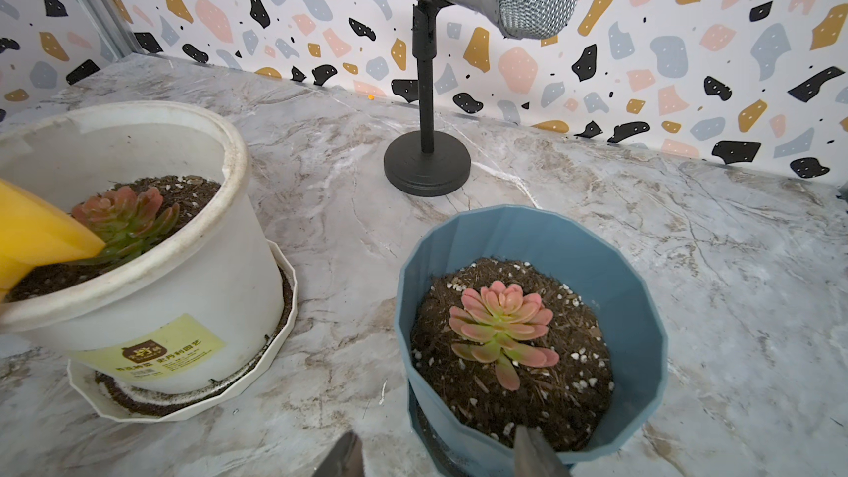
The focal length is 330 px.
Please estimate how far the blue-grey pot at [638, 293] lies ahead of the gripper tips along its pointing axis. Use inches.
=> Approx. 3.7 in.
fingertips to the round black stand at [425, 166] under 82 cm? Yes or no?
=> Yes
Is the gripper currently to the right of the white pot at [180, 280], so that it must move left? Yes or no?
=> Yes
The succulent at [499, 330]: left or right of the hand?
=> Easy: right.
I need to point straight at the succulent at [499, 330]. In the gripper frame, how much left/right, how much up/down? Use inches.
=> You'd move 1.3 in right and 1.4 in down.
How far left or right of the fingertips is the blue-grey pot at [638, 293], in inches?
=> 4.2 in right, roughly.
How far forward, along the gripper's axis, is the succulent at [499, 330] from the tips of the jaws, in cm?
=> Roughly 9.5 cm ahead of the tips.
